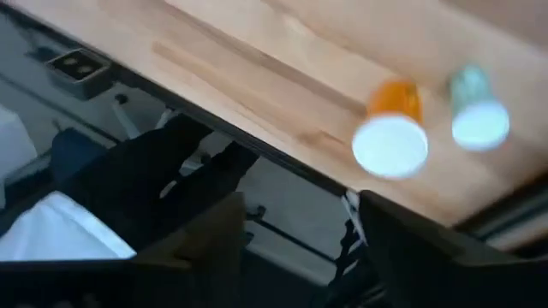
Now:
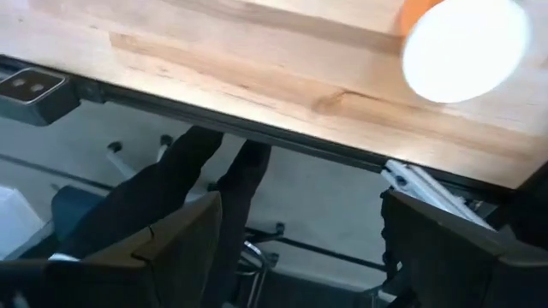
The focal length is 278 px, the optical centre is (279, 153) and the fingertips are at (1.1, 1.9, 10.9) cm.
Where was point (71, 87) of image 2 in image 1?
[110, 72]
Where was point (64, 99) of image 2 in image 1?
[104, 82]
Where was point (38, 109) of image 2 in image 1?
[83, 88]
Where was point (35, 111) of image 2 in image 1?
[81, 90]
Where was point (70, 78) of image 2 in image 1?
[110, 64]
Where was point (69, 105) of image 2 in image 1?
[106, 86]
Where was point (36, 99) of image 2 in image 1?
[83, 80]
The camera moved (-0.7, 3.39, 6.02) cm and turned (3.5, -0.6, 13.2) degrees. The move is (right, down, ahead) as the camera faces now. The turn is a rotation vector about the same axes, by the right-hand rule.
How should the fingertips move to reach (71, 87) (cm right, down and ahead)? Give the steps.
Same point in image 1: (110, 72)
Lens distortion: small
With the camera's turn undone = (110, 72) rotated by (-3.5, 0.6, -13.2) degrees = (104, 130)
Disparity in y = 130 − 87 = 43 px
Pixels from centre = 130 − 153 = -23 px
Depth = (focal length × move down − pixels from centre × move ahead) / disparity = (278 × 3.39 − (-23) × 6.02) / 43 = (942.42 − (-138.46)) / 43 = 1080.88 / 43 = 25.1 cm
Right of the camera ≈ -19.0 cm
Down from the camera ≈ -6.1 cm
From the fingertips = (right, down, depth) − fingertips = (-19.0, -6.1, 25.1) − (1.1, 1.9, 10.9) = (-20.1, -8.0, 14.2) cm
Between the fingers? no
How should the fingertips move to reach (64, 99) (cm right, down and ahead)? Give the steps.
Same point in image 1: (104, 82)
Lens distortion: small
With the camera's turn undone = (104, 82) rotated by (-3.5, 0.6, -13.2) degrees = (100, 141)
Disparity in y = 141 − 99 = 42 px
Pixels from centre = 141 − 153 = -12 px
Depth = (focal length × move down − pixels from centre × move ahead) / disparity = (278 × 3.39 − (-12) × 6.02) / 42 = (942.42 − (-72.24)) / 42 = 1014.66 / 42 = 24.2 cm
Right of the camera ≈ -19.0 cm
Down from the camera ≈ -4.7 cm
From the fingertips = (right, down, depth) − fingertips = (-19.0, -4.7, 24.2) − (1.1, 1.9, 10.9) = (-20.1, -6.6, 13.3) cm
Between the fingers? no
